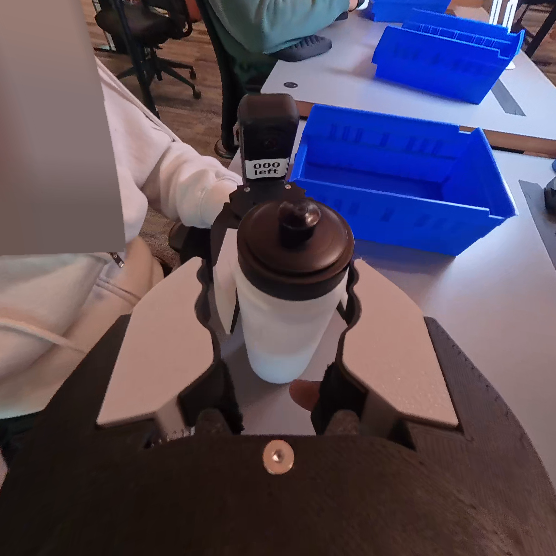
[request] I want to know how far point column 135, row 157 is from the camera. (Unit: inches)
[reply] 14.2 inches
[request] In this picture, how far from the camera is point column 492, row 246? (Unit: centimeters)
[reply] 42.7 centimeters
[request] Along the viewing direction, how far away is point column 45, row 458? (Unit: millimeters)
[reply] 53 millimeters
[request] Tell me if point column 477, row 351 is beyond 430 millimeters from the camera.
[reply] no
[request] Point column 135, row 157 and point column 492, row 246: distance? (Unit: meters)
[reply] 0.562 meters
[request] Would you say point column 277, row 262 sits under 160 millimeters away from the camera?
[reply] yes
